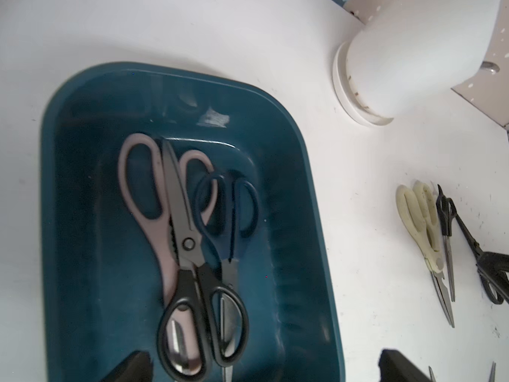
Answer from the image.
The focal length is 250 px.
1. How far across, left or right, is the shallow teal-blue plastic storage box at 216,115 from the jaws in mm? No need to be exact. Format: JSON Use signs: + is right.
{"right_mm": -39}
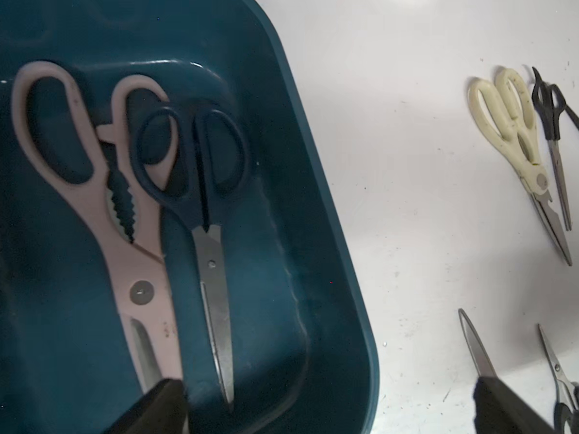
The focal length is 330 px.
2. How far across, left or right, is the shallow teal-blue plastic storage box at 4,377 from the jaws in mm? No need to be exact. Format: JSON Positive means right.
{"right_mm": -145}
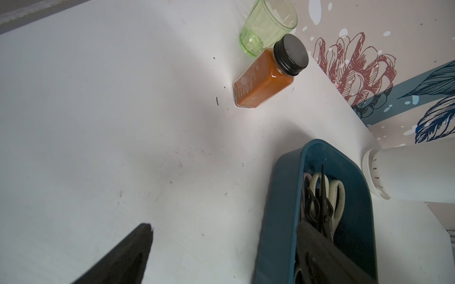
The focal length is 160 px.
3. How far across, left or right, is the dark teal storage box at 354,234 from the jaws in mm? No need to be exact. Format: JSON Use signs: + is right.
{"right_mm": 204}
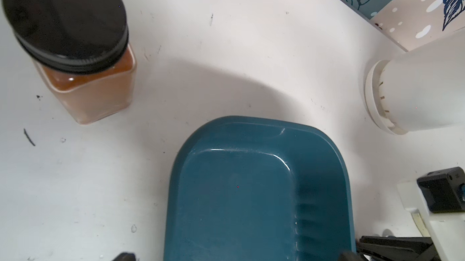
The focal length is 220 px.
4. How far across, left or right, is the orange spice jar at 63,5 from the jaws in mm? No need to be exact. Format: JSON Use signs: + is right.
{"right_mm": -71}
